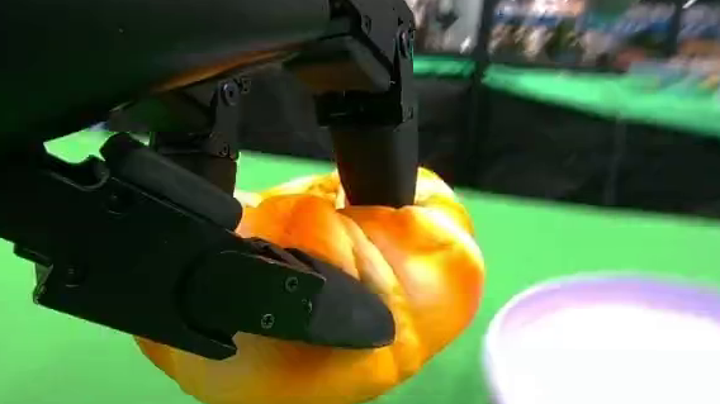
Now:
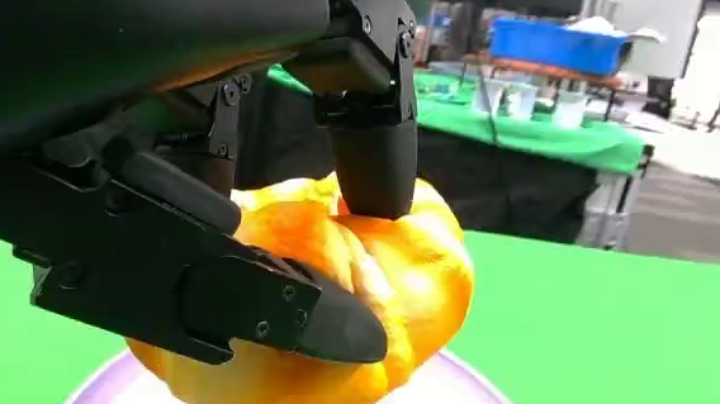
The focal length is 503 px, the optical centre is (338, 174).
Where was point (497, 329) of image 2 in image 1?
out of view
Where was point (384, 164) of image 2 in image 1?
moved
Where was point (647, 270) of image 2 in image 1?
out of view
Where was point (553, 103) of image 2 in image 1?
out of view
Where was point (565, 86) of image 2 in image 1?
out of view
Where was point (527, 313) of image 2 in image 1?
out of view
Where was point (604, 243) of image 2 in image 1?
out of view
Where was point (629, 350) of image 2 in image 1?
out of view
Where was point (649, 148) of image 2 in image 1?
out of view
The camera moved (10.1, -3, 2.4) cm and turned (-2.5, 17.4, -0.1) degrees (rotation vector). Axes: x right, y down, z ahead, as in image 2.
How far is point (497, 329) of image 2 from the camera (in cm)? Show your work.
Same point in image 1: out of view, so can't triangulate
Estimated depth ≈ 34.2 cm
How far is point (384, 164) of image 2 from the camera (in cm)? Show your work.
Same point in image 1: it moved, so can't triangulate
Estimated depth ≈ 14.3 cm
